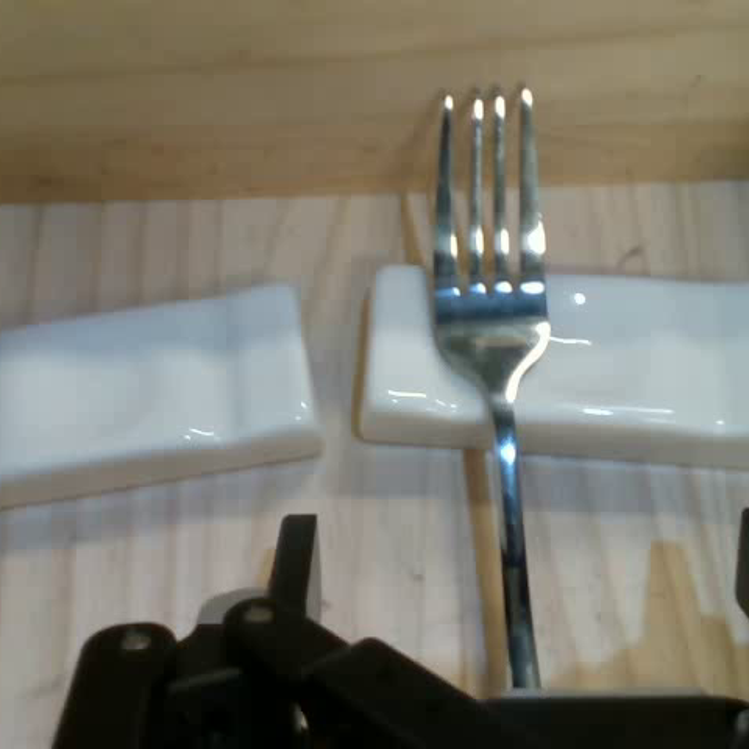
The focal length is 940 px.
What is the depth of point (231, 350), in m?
0.23
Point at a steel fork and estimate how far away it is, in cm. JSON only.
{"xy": [492, 315], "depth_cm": 22.3}
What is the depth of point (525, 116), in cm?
21.9
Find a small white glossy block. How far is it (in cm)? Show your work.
Position in the image: (92, 404)
Edges: (78, 319), (105, 490)
Apparent span = sqrt((105 - 78)^2 + (490 - 319)^2) = 173 px
Physical span ≈ 4.4 cm
Depth = focal length * physical span / apparent span = 940 * 4.4 / 173 = 23.9 cm
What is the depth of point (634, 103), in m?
0.23
